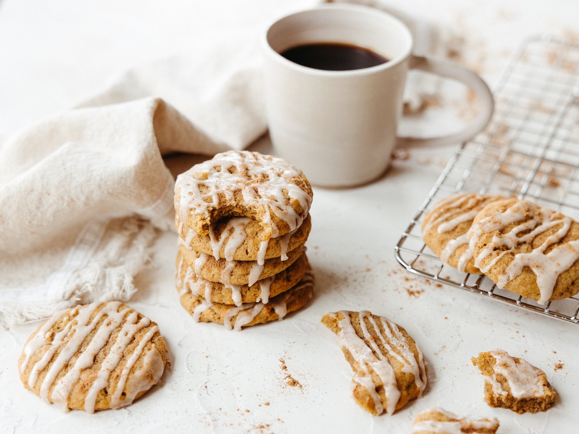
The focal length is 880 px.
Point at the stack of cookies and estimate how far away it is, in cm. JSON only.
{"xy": [242, 239], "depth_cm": 39.7}
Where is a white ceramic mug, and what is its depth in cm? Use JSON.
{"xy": [348, 99], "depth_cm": 47.0}
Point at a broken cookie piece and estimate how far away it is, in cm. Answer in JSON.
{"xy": [379, 360], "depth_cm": 40.4}
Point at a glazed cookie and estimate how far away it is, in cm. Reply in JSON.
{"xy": [93, 358], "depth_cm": 40.0}
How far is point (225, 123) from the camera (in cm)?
52.7
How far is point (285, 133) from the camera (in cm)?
49.9
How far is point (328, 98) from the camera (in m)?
0.469
